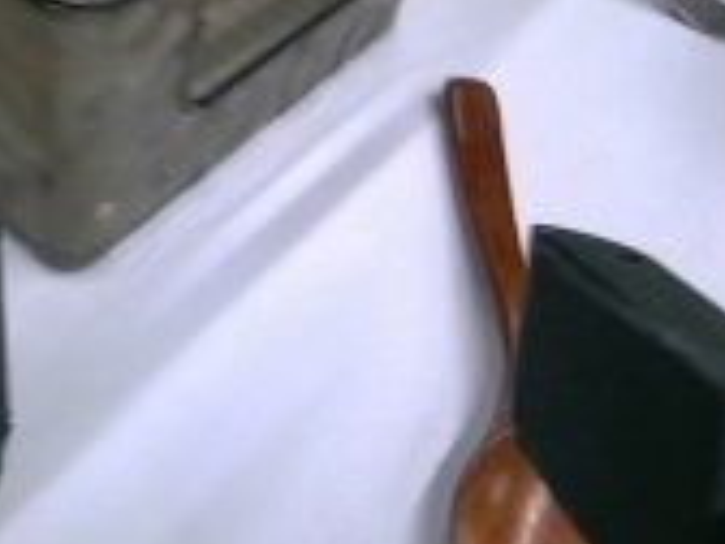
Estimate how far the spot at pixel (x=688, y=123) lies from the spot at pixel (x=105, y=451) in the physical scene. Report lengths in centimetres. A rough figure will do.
21 centimetres
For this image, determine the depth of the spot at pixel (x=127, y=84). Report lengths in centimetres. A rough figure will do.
18 centimetres
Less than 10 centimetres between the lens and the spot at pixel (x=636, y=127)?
No
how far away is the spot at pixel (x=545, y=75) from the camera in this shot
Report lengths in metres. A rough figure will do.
0.31 metres
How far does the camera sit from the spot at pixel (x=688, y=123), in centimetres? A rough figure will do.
31 centimetres
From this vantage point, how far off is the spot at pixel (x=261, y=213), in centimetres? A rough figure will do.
24 centimetres
